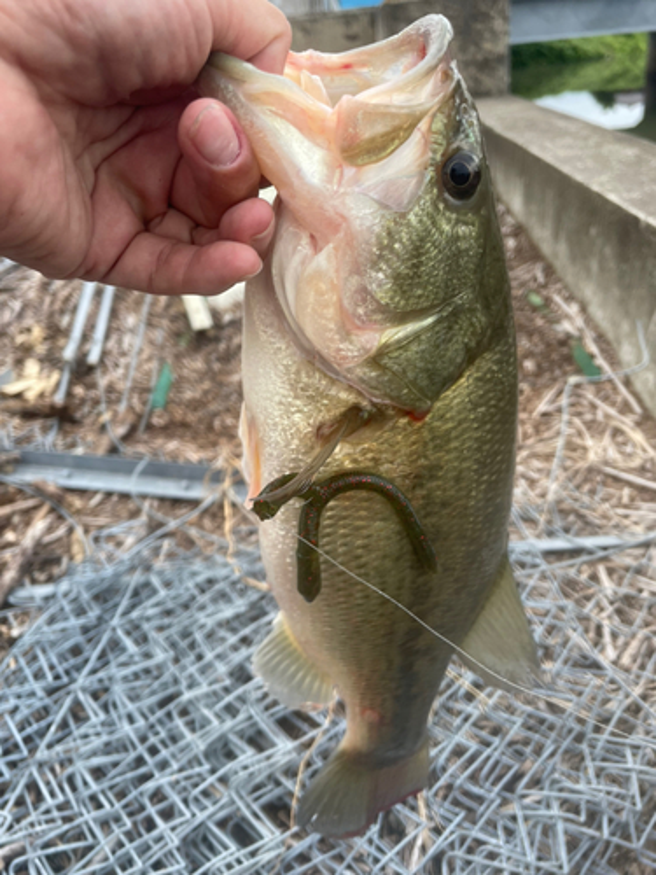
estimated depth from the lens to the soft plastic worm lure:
36.1 centimetres
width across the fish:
11.5 centimetres
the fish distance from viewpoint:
36.7 centimetres
